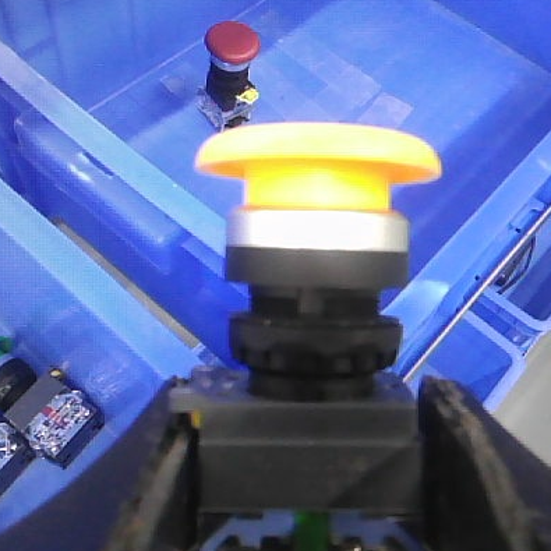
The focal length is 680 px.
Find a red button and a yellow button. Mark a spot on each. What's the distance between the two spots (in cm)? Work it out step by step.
Red button: at (232, 41), depth ≈ 48.0 cm
Yellow button: at (295, 166), depth ≈ 10.3 cm
Offset across the image ≈ 15.4 cm
Depth offset = 48.0 - 10.3 = 37.7 cm
Distance = sqrt(offset across the image^2 + depth offset^2) = sqrt(15.4^2 + 37.7^2) = 40.7 cm
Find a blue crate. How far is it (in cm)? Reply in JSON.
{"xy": [511, 69], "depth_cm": 61.2}
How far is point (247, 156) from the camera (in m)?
0.10
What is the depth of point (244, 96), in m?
0.51
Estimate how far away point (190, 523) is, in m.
0.10
